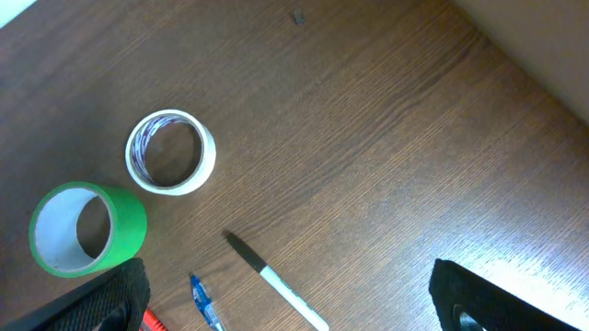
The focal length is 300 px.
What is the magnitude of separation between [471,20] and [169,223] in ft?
1.320

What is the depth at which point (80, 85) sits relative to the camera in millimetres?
360

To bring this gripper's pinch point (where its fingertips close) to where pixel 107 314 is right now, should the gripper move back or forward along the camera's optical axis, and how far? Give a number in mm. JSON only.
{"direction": "back", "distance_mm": 20}

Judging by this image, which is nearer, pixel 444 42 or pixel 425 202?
pixel 425 202

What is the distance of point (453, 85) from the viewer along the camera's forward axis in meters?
0.321

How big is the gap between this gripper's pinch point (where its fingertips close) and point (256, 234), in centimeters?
22.5

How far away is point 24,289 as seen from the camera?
324mm

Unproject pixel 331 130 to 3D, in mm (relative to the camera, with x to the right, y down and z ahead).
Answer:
(43, -37, 324)

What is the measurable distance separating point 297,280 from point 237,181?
0.120m

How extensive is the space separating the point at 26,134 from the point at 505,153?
21.36 inches

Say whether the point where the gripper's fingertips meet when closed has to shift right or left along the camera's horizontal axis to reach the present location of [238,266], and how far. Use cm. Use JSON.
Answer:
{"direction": "left", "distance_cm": 5.5}

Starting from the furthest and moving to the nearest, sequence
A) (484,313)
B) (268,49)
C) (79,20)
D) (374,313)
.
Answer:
(79,20) → (268,49) → (374,313) → (484,313)

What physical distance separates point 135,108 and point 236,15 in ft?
0.538

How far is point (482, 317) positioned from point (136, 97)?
379 millimetres

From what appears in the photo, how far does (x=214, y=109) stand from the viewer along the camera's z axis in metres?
0.340

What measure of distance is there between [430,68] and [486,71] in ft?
0.195

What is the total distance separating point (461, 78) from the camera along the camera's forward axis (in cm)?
32.2

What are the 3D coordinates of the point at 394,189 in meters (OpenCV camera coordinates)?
(0.106, 0.026, 0.309)

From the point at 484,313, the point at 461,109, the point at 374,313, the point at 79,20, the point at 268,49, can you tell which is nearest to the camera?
the point at 484,313

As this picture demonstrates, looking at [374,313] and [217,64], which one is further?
[217,64]

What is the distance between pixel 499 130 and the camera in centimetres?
31.0

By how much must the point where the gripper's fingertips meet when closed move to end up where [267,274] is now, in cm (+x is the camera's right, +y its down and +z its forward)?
(-2.4, 7.4, 20.0)

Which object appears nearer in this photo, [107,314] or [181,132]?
[107,314]

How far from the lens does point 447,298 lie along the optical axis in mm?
86

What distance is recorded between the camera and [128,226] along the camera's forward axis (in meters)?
0.294

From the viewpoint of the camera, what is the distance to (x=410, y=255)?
0.297m

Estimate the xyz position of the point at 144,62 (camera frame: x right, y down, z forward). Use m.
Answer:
(-0.178, -0.124, 0.358)
